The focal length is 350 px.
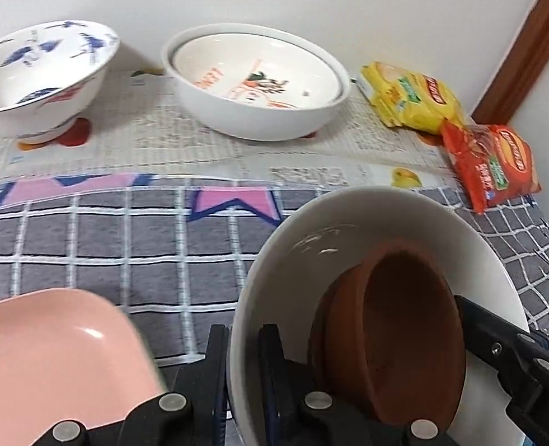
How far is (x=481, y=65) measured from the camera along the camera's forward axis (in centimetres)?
53.2

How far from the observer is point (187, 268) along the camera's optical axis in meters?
0.244

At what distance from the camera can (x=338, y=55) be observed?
1.523 feet

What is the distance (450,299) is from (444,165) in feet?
1.174

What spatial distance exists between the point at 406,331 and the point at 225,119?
23.4cm

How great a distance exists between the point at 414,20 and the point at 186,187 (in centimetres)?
44.1

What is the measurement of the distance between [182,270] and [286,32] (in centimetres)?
35.1

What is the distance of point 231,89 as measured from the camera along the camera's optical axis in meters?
0.376

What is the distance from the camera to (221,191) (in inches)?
11.11

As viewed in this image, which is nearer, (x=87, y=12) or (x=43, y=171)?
(x=43, y=171)

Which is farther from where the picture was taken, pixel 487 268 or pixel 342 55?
pixel 342 55

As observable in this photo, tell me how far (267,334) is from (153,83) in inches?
14.80

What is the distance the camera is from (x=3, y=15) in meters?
0.256

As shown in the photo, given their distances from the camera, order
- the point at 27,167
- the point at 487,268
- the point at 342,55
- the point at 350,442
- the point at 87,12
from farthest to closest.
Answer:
the point at 342,55
the point at 87,12
the point at 27,167
the point at 487,268
the point at 350,442

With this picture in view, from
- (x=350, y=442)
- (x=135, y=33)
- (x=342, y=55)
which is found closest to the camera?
(x=350, y=442)

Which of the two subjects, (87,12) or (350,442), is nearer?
(350,442)

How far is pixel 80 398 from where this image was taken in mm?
158

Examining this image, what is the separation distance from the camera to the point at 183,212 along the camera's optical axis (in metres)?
0.264

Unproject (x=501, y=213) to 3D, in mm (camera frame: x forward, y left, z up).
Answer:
(401, -314, 19)

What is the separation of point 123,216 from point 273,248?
185mm

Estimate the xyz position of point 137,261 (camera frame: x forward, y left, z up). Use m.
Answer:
(0.237, 0.099, -0.027)

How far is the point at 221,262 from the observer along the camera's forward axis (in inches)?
10.00

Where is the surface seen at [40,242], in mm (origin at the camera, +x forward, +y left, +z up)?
(208, 169, -11)
